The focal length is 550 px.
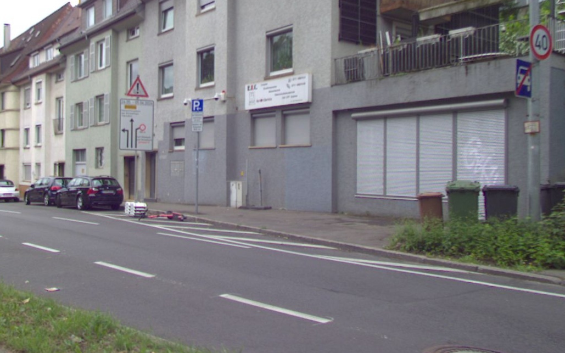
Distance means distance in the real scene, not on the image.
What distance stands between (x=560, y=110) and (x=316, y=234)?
5915mm

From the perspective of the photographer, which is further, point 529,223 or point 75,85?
point 75,85

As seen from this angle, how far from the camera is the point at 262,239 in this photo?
13.1 m

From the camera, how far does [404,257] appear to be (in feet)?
32.2

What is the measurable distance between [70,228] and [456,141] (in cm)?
1057

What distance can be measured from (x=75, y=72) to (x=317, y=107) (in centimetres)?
2085

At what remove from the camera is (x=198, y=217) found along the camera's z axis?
1802 centimetres

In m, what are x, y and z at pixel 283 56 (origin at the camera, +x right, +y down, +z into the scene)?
(-0.01, -4.11, 19.48)

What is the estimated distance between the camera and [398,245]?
34.1 feet

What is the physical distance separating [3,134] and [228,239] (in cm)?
3547

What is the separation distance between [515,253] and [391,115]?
7.11 meters

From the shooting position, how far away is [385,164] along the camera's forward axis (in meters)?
16.2

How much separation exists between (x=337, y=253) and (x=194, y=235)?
13.8 feet

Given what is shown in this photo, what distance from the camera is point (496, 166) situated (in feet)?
45.7

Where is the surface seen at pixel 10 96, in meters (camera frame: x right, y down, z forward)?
(-21.56, -6.17, 40.57)

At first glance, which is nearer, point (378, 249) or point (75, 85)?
point (378, 249)

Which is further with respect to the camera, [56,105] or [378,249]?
[56,105]

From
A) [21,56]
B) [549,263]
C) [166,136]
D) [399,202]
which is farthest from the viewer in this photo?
[21,56]

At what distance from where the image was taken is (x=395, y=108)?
15.9m

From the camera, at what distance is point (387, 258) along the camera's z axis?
33.1ft

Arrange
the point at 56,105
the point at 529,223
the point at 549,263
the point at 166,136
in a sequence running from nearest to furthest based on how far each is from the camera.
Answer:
the point at 549,263 < the point at 529,223 < the point at 166,136 < the point at 56,105

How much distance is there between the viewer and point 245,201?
66.6 feet

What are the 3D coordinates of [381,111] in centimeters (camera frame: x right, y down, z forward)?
(274, -181, 1626)
